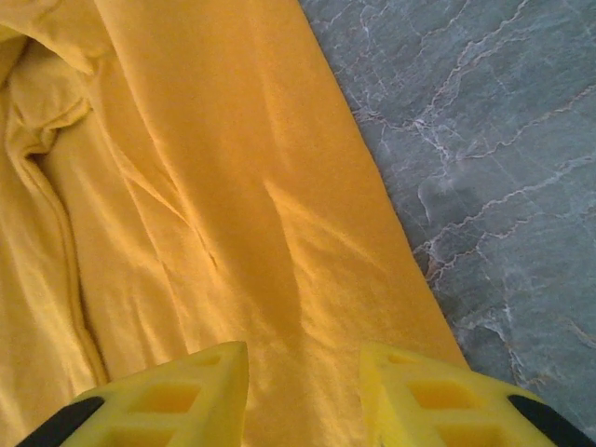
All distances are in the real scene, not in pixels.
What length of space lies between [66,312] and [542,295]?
0.21m

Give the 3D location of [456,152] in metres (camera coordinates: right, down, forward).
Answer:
(0.054, -0.024, 0.126)

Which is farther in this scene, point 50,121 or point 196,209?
point 50,121

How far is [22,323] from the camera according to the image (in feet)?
0.64

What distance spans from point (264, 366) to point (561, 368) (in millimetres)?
102

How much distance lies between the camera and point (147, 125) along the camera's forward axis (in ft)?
0.49

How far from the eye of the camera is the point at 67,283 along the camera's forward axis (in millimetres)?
182

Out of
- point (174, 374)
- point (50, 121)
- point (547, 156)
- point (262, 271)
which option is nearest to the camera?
point (174, 374)

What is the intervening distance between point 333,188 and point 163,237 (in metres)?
0.08

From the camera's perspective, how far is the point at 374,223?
13.2 cm

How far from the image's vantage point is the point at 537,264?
4.63 inches

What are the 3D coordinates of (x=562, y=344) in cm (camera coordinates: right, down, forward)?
(8.3, 3.9, 11.5)

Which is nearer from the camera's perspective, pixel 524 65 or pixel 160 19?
pixel 524 65

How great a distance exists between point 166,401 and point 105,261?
12.8 centimetres

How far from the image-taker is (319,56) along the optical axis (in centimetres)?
14.1

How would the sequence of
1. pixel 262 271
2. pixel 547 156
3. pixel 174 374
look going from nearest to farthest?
pixel 174 374 < pixel 547 156 < pixel 262 271

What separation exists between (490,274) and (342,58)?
96mm

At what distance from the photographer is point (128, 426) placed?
5.6 centimetres

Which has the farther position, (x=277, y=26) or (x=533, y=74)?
(x=277, y=26)

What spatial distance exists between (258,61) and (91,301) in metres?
0.14

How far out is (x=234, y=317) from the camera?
0.14 metres

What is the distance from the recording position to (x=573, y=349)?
0.375ft

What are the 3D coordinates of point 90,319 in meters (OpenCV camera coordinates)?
(-0.105, 0.049, 0.179)
